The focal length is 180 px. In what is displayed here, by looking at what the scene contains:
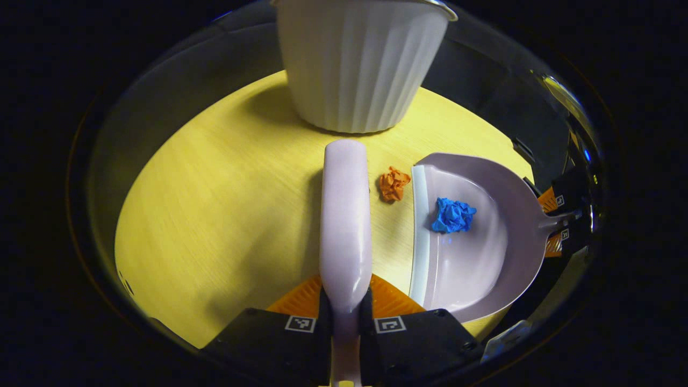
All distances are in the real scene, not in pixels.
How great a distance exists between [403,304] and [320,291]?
6.0 cm

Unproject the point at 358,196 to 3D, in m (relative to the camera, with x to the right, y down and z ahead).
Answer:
(0.012, 0.000, 0.130)

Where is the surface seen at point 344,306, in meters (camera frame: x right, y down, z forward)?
(0.001, 0.086, 0.095)

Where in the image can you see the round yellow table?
[215, 215]

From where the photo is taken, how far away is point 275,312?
7.1 cm

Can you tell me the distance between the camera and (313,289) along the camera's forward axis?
0.108 m

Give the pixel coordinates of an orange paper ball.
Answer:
(394,183)

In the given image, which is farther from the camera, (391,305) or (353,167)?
(353,167)

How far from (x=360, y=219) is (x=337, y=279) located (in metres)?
0.052

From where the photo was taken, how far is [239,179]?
7.56 inches

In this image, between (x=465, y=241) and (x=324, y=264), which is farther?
(x=465, y=241)

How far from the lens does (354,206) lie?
0.415ft

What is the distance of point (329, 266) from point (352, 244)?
0.079ft

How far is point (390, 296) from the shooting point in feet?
0.319

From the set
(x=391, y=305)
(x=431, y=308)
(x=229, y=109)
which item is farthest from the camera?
(x=229, y=109)

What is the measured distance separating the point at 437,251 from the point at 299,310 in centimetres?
15.0

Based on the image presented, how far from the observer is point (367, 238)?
119mm

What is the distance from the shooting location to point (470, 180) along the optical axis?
18.9cm

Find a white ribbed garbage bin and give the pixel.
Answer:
(357, 64)

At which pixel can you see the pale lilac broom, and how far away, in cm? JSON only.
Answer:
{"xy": [345, 215], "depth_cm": 12.4}

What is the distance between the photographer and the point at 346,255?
11.1 centimetres
